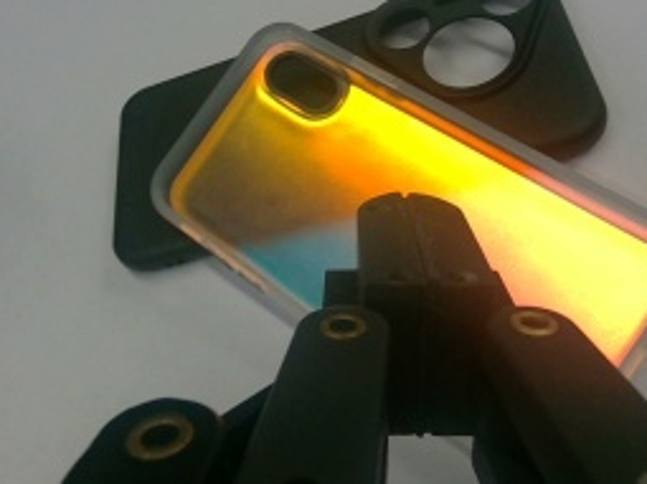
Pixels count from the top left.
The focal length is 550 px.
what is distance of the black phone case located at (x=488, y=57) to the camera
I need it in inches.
7.2 in.
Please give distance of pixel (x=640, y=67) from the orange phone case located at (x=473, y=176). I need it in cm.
6.3 cm.
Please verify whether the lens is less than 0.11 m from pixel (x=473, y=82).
No.
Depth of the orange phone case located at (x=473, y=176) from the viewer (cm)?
16.4 cm.
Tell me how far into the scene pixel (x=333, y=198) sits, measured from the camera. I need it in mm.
176 mm.
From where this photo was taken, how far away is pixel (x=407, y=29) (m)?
0.192 m.
